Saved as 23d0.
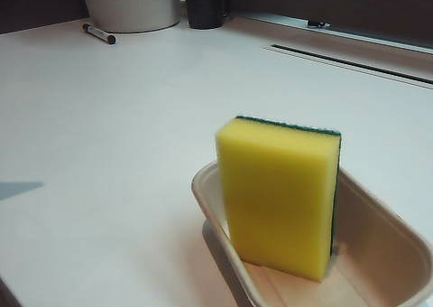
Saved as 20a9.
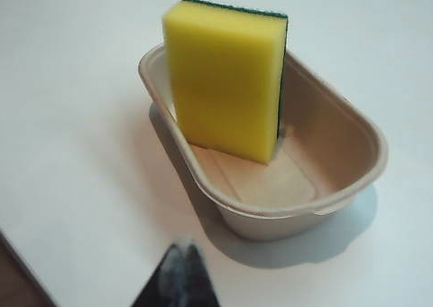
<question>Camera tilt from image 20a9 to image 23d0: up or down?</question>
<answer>Up.</answer>
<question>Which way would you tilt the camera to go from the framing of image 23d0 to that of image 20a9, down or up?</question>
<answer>Down.</answer>
